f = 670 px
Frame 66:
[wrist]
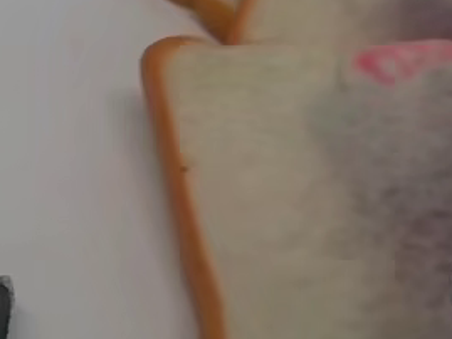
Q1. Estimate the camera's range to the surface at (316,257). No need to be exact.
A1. 11 cm

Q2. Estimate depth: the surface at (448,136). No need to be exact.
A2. 14 cm

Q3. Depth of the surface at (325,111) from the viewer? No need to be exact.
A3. 13 cm

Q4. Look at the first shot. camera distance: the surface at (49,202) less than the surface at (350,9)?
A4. Yep

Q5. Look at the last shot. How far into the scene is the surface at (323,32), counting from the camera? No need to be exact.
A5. 16 cm

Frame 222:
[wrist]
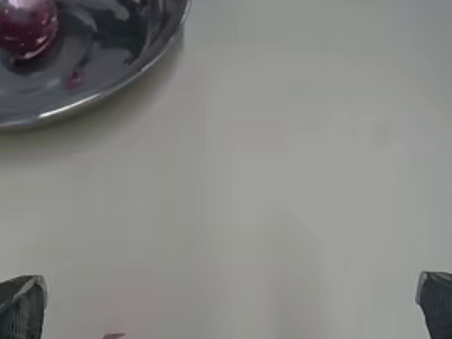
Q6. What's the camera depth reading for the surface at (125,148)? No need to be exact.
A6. 25 cm

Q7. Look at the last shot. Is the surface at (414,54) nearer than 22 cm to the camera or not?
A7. Nope

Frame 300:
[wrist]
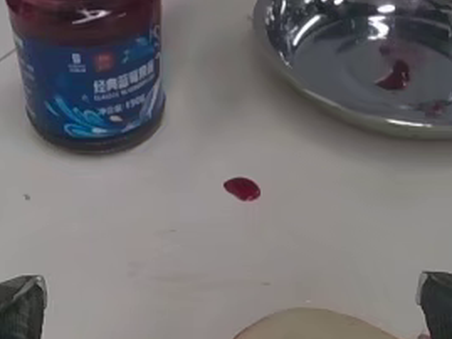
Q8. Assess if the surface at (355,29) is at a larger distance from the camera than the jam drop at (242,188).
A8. Yep

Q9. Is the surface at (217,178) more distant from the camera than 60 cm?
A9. Nope

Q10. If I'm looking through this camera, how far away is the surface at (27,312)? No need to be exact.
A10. 9 cm

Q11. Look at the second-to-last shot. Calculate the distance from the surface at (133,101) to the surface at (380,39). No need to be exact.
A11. 10 cm

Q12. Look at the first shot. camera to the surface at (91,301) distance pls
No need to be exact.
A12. 11 cm

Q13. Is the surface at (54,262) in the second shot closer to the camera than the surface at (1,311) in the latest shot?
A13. Nope

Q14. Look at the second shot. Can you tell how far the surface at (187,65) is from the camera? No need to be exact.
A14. 28 cm

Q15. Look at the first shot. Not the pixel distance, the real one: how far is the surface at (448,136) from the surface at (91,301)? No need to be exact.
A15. 8 cm

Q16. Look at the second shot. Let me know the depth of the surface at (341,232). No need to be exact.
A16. 22 cm

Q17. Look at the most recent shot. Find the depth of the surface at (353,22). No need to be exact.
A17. 35 cm

